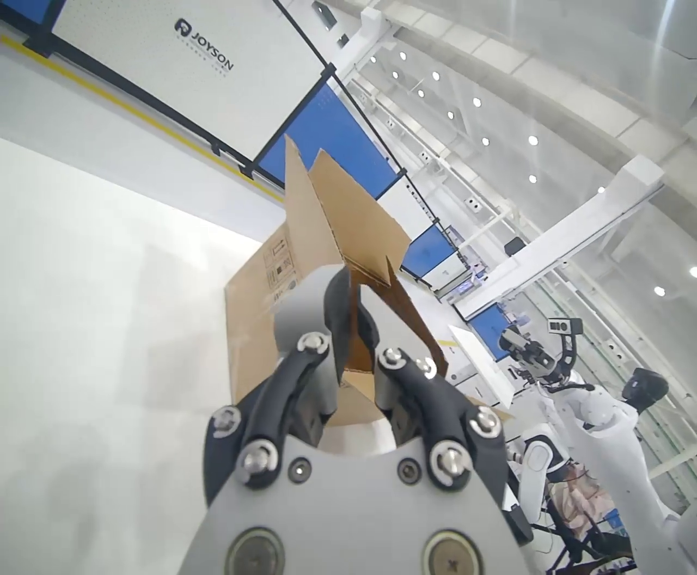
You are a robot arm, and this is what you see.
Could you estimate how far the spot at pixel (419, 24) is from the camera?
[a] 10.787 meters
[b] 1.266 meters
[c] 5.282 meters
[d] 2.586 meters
c
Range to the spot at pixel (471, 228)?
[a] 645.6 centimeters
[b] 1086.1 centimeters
a
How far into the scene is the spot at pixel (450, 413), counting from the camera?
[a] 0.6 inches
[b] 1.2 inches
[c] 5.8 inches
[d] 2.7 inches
d
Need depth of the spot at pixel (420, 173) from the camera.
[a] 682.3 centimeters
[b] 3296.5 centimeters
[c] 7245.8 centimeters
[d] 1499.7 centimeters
a
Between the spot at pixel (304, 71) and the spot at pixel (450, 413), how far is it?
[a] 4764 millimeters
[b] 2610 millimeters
b
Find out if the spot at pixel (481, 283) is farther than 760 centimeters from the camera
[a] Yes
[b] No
b
